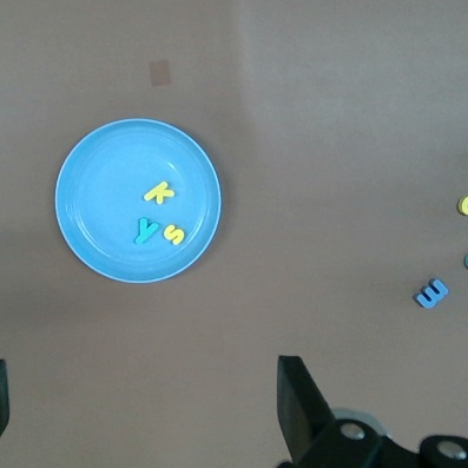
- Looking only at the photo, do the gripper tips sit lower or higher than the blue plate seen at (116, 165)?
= lower
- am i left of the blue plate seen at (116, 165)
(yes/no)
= no
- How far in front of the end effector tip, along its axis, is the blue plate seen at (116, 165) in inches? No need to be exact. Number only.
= 16
